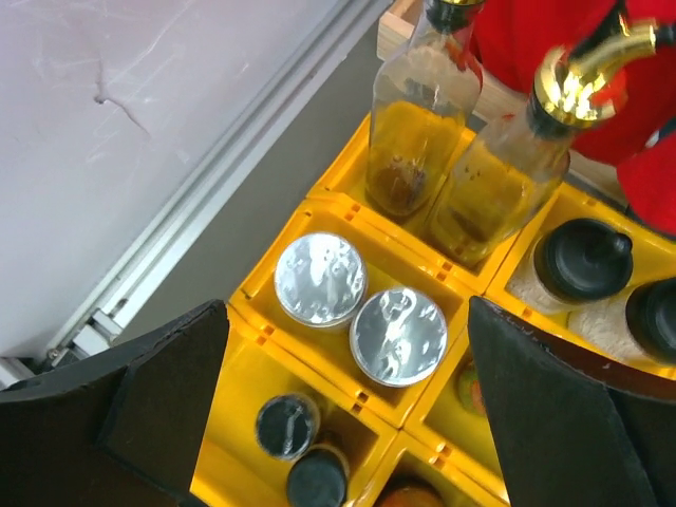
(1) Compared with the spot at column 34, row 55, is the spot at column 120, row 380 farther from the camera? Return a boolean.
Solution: False
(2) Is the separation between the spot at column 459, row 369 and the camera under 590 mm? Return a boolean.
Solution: True
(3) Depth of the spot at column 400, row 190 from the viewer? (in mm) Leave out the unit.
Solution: 339
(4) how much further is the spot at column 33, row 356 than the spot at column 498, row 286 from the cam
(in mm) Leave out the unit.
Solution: 121
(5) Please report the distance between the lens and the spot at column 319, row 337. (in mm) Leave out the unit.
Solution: 389
